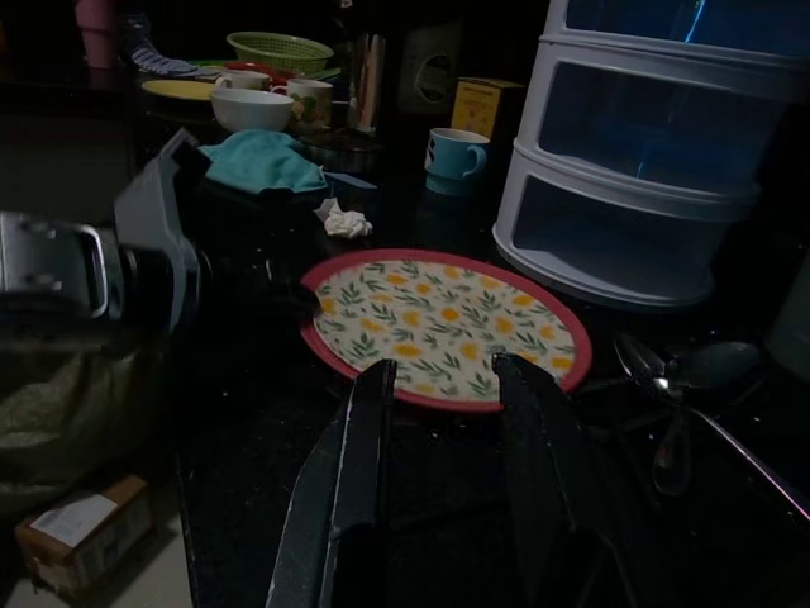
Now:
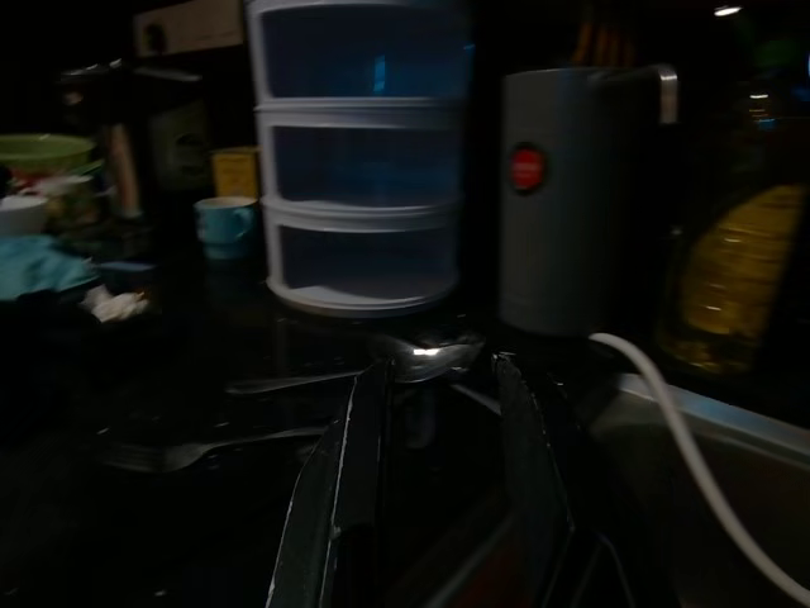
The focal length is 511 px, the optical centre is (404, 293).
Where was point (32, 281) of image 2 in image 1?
[274, 178]
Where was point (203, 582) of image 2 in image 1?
[426, 577]
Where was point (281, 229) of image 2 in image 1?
[527, 180]
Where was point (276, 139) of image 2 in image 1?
[554, 77]
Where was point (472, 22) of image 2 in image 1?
out of view
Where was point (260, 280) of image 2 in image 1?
[483, 228]
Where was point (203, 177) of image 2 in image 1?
[439, 104]
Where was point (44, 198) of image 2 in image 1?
[291, 97]
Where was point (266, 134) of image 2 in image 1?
[546, 69]
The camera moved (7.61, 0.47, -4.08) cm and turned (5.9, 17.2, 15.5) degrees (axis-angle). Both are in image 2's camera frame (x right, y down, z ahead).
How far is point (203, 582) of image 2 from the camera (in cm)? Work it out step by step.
Same point in image 1: (426, 577)
Lens distortion: small
With the camera's turn undone = (426, 577) rotated by (-5.9, -17.2, -15.5) degrees = (358, 657)
Disparity in x = 358 - 203 = 155 px
Pixels from centre = 358 - 404 = -46 px
Depth = (focal length * move right - pixels from centre * move ahead) / disparity = (511 * 7.61 - (-46) * (-4.08)) / 155 = (3888.71 - 187.68) / 155 = 3701.03 / 155 = 23.9 cm
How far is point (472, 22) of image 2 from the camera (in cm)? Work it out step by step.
Same point in image 1: out of view, so can't triangulate
Depth: about 53.4 cm
